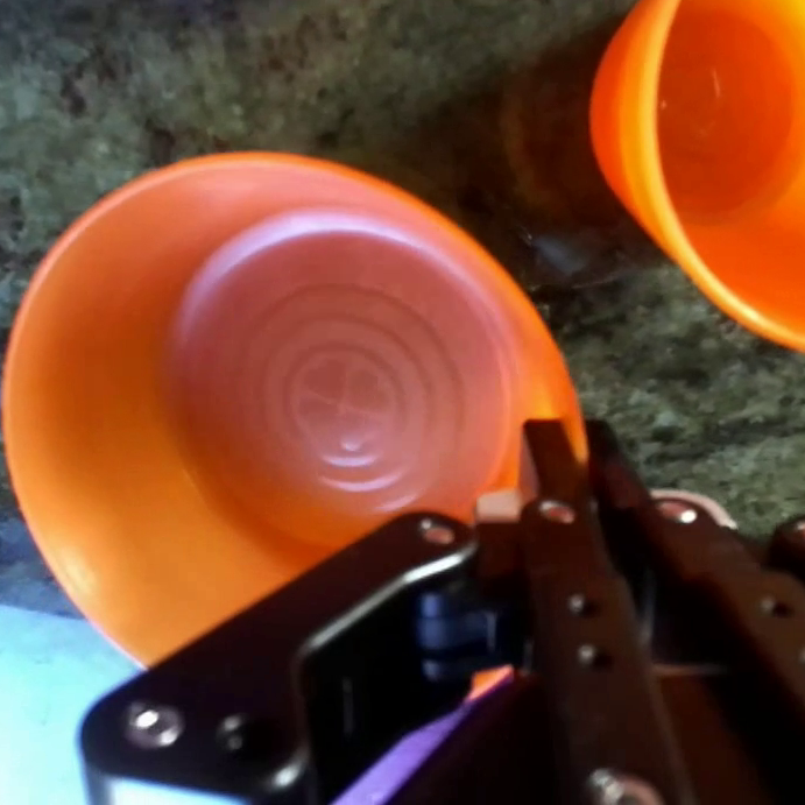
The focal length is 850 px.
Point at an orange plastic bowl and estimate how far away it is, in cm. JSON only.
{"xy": [286, 366], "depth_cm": 20.2}
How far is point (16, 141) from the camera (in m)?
0.20
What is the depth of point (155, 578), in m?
0.19
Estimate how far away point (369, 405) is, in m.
0.20
